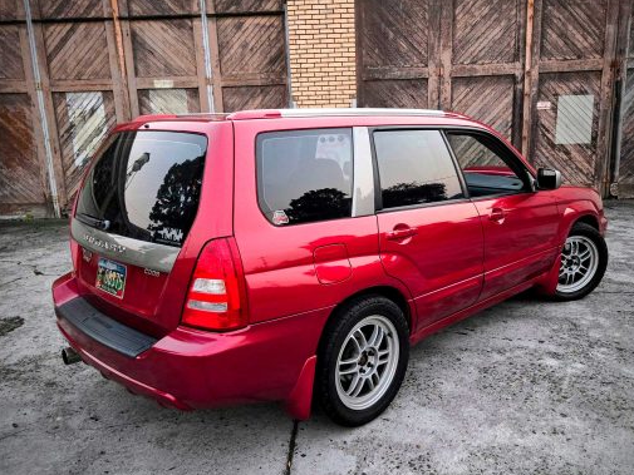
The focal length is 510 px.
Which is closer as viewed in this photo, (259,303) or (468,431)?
(259,303)

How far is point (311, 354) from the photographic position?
98.2 inches

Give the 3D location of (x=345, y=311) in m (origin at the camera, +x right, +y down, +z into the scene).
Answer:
(0.15, 0.38, 2.62)

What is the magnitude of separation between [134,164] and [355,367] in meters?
1.59

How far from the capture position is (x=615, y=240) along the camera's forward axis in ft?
22.1

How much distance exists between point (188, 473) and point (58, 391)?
4.45ft

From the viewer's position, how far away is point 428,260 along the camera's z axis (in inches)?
118

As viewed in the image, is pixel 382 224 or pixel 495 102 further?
pixel 495 102

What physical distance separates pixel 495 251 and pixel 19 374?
135 inches

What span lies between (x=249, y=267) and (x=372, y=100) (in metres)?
7.61

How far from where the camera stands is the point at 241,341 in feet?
7.33

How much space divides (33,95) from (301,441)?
29.9 feet

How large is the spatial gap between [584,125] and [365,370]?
849cm

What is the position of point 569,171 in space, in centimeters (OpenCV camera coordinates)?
(478, -126, 944)

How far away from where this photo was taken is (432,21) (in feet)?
29.6

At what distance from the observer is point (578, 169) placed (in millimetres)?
9455

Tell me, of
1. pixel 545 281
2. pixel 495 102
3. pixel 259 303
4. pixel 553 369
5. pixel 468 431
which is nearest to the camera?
pixel 259 303

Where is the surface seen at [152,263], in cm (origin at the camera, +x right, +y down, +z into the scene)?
(-75, 12, 235)

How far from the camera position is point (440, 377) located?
3.27m

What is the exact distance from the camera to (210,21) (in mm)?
9093

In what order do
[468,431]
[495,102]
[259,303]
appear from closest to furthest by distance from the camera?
[259,303]
[468,431]
[495,102]

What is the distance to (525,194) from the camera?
3.75 metres

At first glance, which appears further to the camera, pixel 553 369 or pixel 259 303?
pixel 553 369
